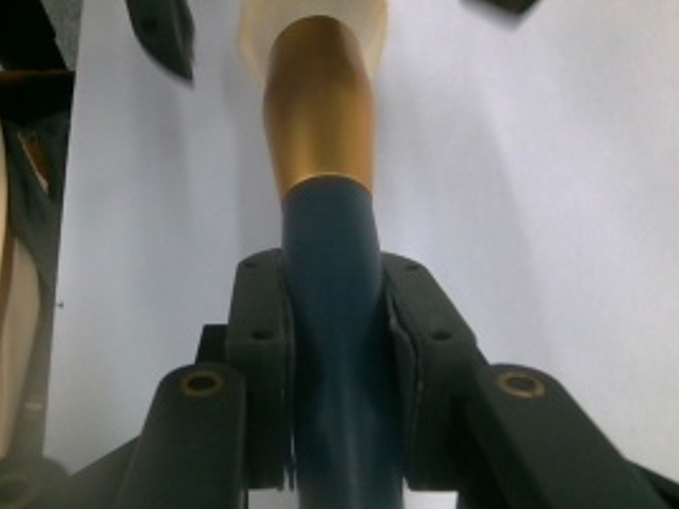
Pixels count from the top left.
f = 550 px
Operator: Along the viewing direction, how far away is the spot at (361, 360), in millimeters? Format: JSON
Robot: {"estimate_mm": 76}
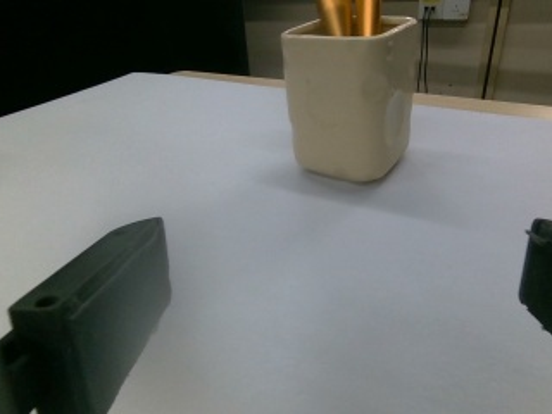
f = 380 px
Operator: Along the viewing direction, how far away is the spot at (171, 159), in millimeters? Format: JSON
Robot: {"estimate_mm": 373}
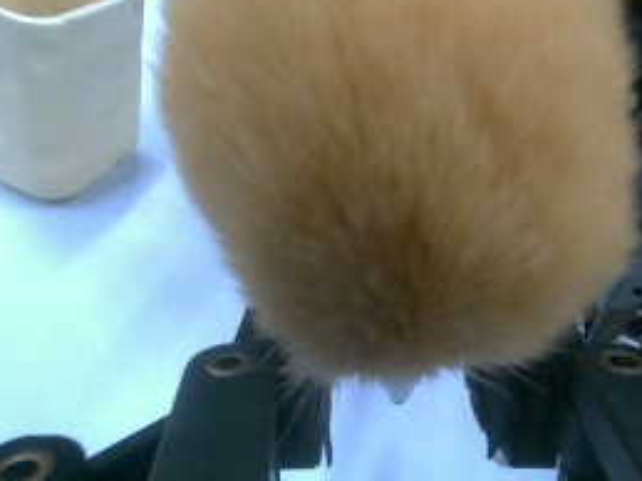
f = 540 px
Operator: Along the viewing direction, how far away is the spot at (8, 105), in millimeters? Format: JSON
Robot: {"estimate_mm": 257}
